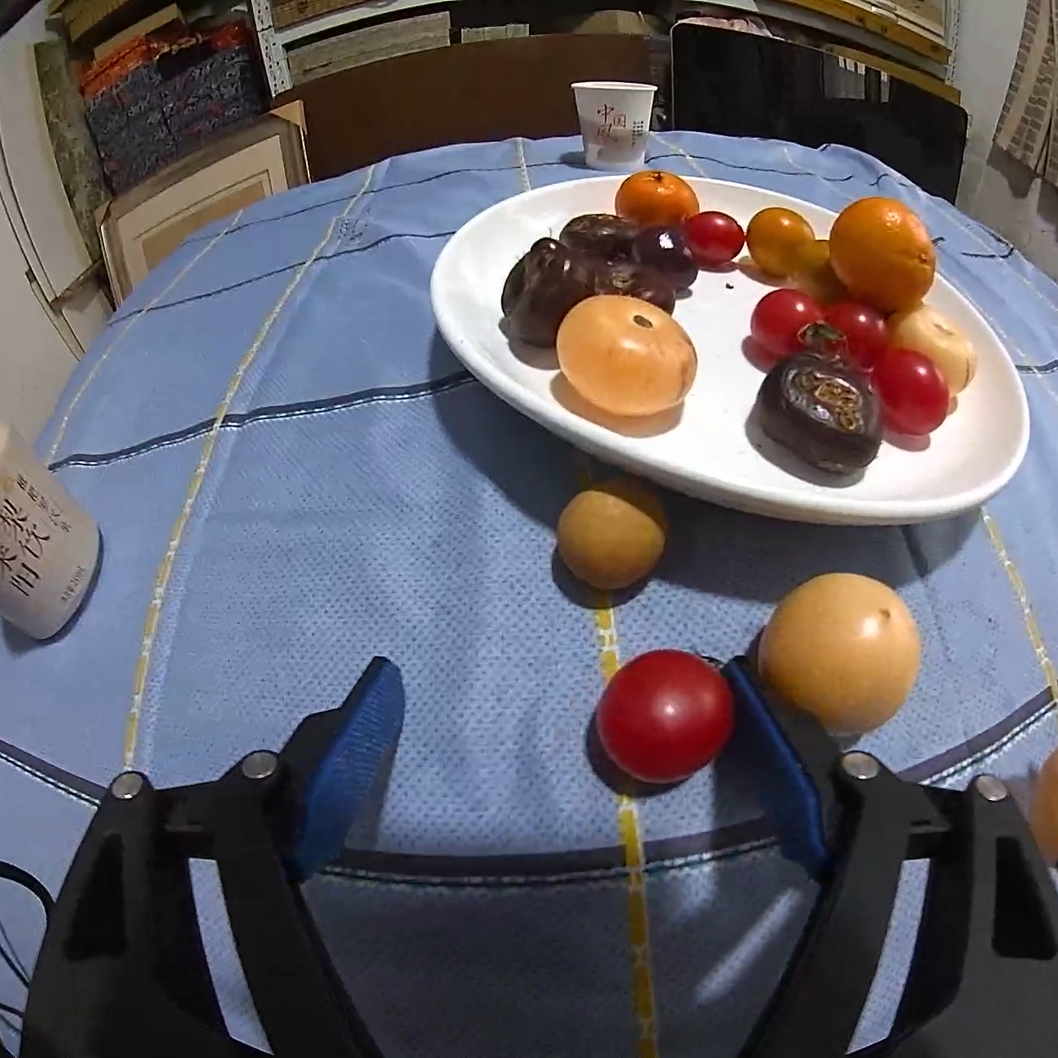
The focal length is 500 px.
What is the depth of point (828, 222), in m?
0.22
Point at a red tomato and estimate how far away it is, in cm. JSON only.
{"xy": [664, 717], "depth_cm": 9.2}
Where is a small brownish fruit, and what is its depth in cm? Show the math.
Position in the image: (611, 538)
Endpoints: (562, 560), (662, 510)
Size in pixels = sqrt((662 - 562)**2 + (560 - 510)**2) = 112 px
Actual size ~ 2.8 cm
Depth = focal length * actual size / size in pixels = 500 * 2.8 / 112 = 12.5 cm
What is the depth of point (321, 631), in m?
0.13
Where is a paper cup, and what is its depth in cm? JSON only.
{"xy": [615, 123], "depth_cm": 30.6}
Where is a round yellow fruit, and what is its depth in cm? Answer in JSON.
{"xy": [839, 652], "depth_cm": 8.8}
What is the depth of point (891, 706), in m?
0.09
